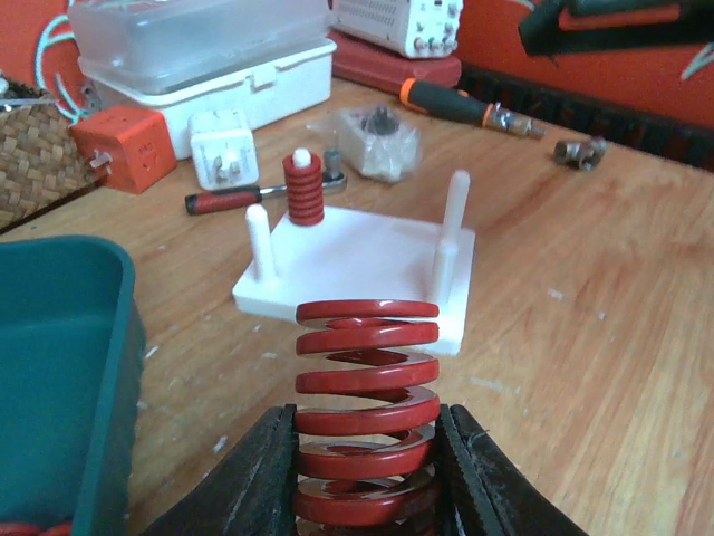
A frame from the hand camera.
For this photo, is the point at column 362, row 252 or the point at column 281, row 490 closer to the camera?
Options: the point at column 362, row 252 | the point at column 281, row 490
the point at column 281, row 490

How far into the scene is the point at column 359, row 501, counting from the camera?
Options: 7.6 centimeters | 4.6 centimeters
7.6 centimeters

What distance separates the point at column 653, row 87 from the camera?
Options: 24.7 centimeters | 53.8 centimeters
53.8 centimeters

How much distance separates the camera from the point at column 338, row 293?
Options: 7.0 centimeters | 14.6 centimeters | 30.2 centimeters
30.2 centimeters

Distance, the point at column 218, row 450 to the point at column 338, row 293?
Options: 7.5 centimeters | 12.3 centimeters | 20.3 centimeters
12.3 centimeters

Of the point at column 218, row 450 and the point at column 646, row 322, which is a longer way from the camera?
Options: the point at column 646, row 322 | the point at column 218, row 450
the point at column 646, row 322

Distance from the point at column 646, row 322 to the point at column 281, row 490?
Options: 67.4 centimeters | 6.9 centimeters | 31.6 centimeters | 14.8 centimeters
31.6 centimeters

